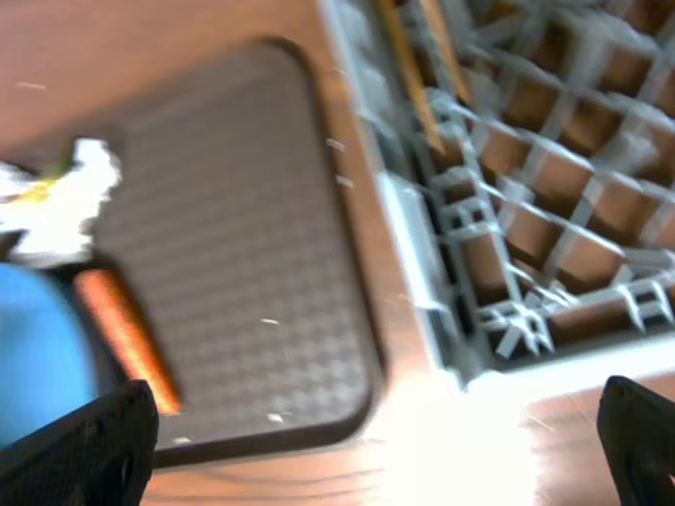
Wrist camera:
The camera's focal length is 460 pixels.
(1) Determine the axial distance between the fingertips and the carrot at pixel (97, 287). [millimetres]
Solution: approximately 248 mm
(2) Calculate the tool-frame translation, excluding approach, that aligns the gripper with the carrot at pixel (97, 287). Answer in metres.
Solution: left: 0.220 m and down: 0.108 m
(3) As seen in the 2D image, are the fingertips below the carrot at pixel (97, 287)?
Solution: yes
